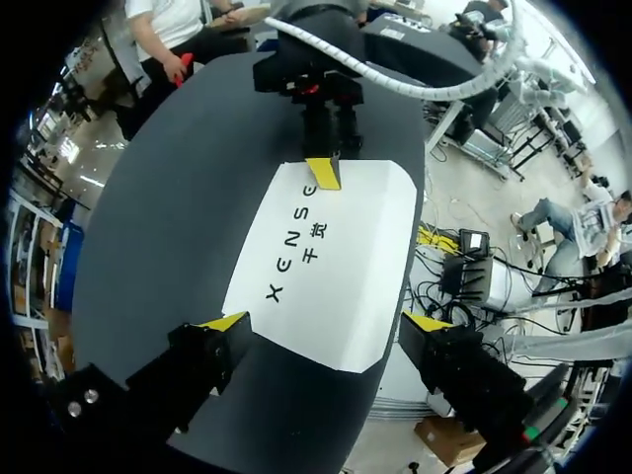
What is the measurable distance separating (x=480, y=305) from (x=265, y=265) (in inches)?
41.95

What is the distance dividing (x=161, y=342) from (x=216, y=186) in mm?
263

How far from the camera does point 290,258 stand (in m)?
0.19

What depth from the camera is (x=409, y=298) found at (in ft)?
2.97

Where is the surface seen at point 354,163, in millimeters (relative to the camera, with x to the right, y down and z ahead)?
(30, -83, 203)

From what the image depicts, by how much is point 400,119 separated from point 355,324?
38.8 cm

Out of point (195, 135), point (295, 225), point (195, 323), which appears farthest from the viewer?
point (195, 135)

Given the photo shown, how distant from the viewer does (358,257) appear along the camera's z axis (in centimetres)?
16.4

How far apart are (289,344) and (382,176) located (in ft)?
0.56

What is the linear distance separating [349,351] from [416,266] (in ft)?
3.03

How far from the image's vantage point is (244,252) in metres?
0.21

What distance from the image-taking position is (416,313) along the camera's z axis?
0.88 meters

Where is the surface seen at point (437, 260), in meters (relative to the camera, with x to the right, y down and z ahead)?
(0.594, 0.086, 0.981)

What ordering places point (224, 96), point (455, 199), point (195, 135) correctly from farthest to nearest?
1. point (455, 199)
2. point (224, 96)
3. point (195, 135)

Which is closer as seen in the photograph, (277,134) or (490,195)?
(277,134)

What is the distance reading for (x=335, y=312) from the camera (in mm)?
155

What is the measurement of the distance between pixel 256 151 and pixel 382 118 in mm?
244

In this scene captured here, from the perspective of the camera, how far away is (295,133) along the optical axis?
0.32 meters

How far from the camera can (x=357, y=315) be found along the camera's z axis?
0.15m

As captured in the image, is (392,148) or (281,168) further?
(392,148)

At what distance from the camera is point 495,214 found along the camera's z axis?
3.856ft

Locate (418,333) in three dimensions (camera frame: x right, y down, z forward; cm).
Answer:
(4.2, 4.0, 8.1)
